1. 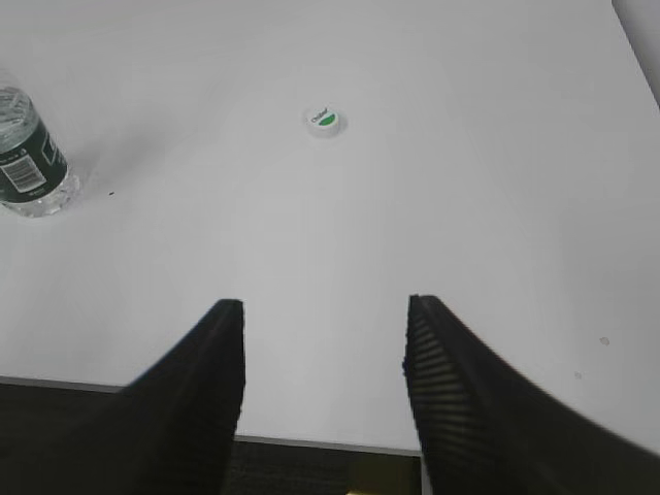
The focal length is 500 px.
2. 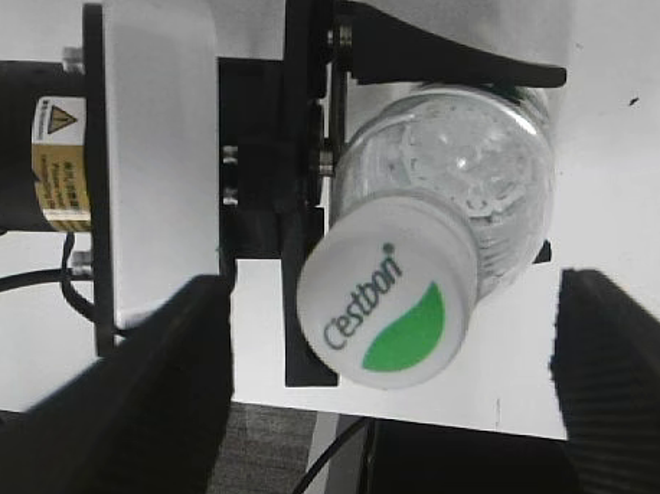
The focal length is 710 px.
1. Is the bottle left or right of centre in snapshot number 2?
Right.
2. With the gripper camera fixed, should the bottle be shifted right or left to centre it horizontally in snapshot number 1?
Right.
